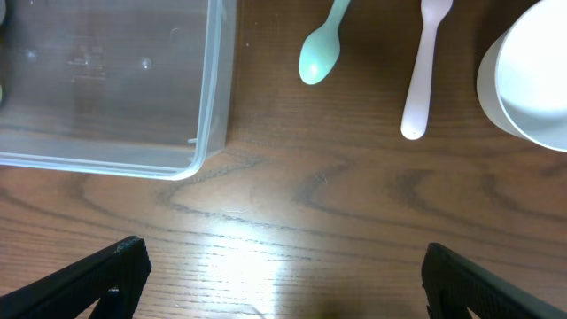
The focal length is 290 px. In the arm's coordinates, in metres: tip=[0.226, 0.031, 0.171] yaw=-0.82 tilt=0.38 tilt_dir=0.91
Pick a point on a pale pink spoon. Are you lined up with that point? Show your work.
Pale pink spoon: pixel (421, 72)
Where the gripper would land: (293, 184)
Offset right in the picture ≈ 0.114 m
Offset up in the picture ≈ 0.104 m
Picture right, in the arm's axes = (cos(yaw), sin(yaw)) = (cos(-0.82), sin(-0.82)) = (0.682, -0.731)
Picture up, in the arm's axes = (-sin(yaw), cos(yaw)) = (0.731, 0.682)
Move = offset right × picture right + offset up × picture up = 0.114 × (0.682, -0.731) + 0.104 × (0.731, 0.682) = (0.154, -0.012) m
Goal = tip + move = (0.226, 0.031) + (0.154, -0.012) = (0.380, 0.019) m
Length of the move = √(0.154² + (-0.012)²) = 0.154 m
Lined up (within 0.02 m)? 0.154 ≥ 0.02, so no
